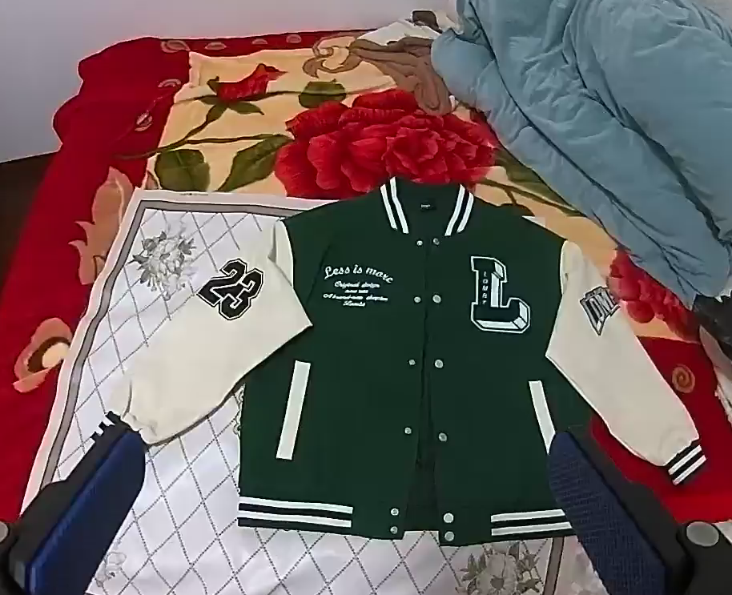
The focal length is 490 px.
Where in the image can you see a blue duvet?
[605, 94]

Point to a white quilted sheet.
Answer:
(180, 543)

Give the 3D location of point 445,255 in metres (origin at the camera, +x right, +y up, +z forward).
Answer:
(0.152, 0.078, 0.918)

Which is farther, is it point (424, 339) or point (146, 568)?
point (424, 339)

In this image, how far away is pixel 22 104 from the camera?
134.0 centimetres

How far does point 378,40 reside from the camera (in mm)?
1246

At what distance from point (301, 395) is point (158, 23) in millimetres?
1218

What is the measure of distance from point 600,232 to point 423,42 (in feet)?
2.32

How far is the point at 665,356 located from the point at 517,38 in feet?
2.58

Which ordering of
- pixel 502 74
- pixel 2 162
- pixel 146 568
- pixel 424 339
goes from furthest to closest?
pixel 2 162
pixel 502 74
pixel 424 339
pixel 146 568

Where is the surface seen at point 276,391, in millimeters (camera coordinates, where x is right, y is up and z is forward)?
(-141, -151, 758)

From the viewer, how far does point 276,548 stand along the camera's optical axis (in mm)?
627

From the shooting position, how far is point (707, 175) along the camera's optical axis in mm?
771

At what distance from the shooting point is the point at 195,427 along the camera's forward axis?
0.73m

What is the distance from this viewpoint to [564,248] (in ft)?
3.06

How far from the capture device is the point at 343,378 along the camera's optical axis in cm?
77.8

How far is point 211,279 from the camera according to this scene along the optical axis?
851 millimetres

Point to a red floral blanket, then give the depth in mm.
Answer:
(260, 118), 1091 mm

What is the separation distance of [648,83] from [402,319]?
690 mm

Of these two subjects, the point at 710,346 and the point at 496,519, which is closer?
the point at 496,519
